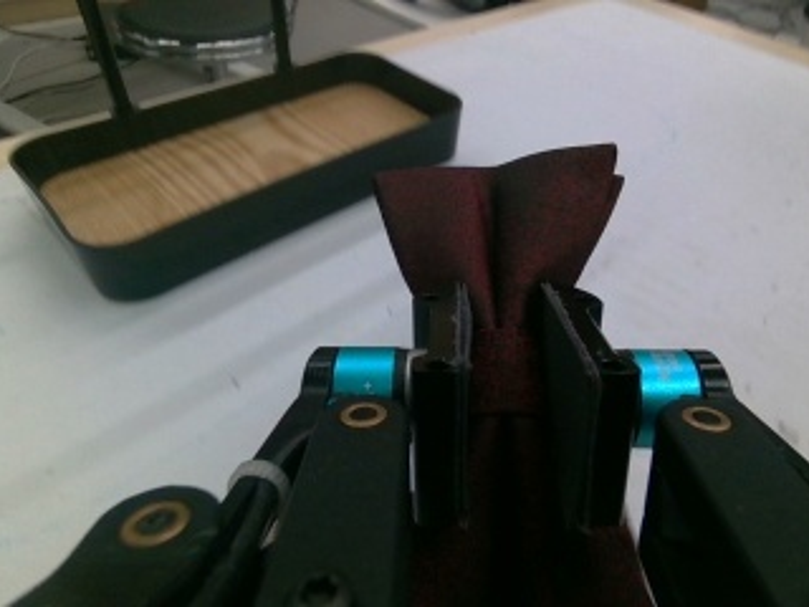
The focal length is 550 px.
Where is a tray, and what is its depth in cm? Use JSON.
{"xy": [228, 233], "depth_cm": 23.2}
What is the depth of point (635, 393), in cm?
7.4
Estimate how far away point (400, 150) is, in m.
0.28
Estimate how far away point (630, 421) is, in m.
0.07
